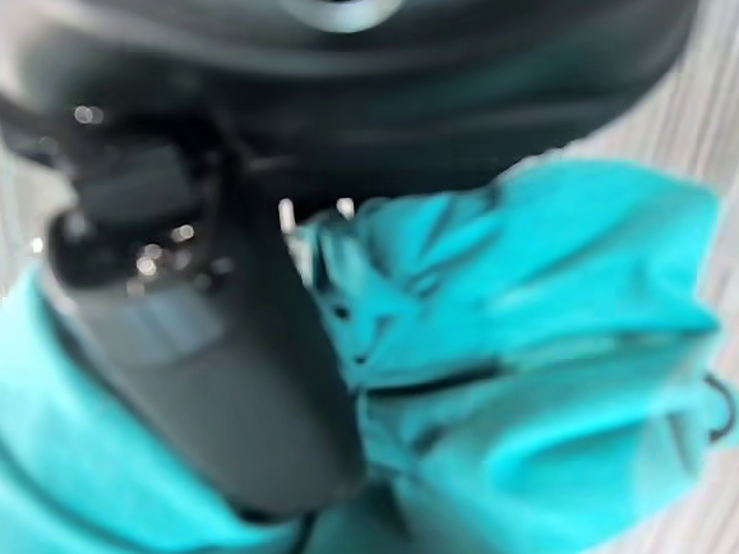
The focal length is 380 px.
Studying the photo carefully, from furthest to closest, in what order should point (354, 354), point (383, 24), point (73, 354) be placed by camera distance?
point (354, 354)
point (73, 354)
point (383, 24)

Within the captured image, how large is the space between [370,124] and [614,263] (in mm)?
86

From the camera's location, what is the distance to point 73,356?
0.08 meters

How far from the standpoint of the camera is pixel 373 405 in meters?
0.11

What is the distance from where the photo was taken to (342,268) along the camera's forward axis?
0.10m

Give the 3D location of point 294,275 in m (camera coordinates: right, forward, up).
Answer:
(-0.015, 0.076, 0.000)

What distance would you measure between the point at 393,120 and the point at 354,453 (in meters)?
0.07

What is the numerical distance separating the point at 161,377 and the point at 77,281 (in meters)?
0.02

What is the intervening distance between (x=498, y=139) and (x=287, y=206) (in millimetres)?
53

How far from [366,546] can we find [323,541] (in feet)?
0.04

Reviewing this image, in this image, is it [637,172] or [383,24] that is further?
[637,172]

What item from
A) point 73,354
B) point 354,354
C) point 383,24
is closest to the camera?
point 383,24

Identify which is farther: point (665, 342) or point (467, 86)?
point (665, 342)

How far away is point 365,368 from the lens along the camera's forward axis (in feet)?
0.37

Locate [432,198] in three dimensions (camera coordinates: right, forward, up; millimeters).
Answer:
(16, 102, 21)

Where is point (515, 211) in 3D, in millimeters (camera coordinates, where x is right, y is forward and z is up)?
(41, 108, 18)

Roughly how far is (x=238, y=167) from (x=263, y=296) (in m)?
0.02

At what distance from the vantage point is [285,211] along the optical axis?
0.10 meters

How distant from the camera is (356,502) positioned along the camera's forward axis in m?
0.11

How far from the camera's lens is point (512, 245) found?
11.0cm

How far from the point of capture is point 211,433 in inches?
2.90

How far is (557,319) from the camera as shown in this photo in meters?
0.11
